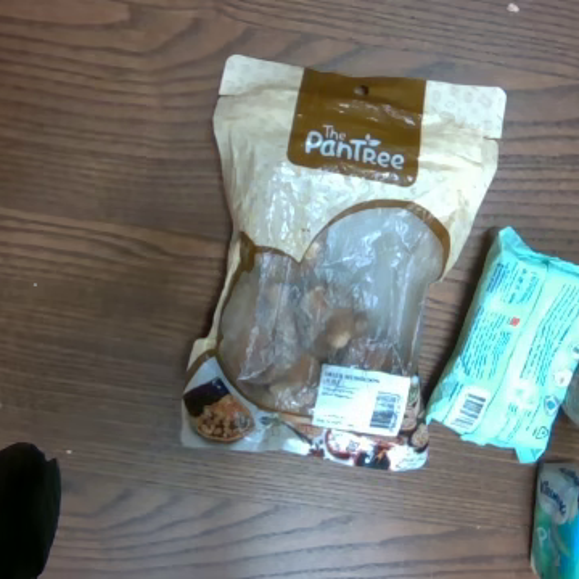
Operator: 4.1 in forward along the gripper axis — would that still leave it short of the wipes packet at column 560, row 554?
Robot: yes
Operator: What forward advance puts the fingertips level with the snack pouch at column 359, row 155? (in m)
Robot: 0.210 m
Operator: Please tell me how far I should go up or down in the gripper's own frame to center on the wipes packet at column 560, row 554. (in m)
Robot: 0.197 m down
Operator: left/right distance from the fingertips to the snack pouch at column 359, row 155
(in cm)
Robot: 3.0 cm right
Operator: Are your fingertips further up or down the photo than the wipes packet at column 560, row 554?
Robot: up
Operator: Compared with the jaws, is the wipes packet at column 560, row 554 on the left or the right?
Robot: right
